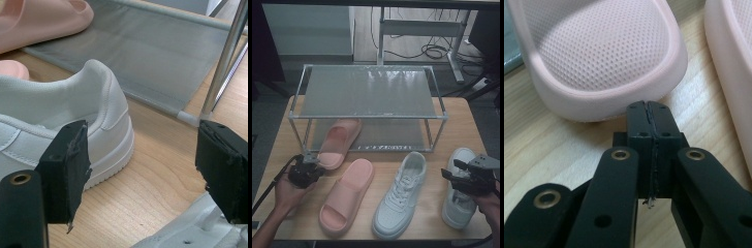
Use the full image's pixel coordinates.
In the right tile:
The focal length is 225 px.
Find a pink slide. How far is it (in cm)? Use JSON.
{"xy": [602, 53], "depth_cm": 10.8}
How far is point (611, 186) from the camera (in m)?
0.061
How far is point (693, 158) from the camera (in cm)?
7.5
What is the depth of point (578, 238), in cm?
4.5
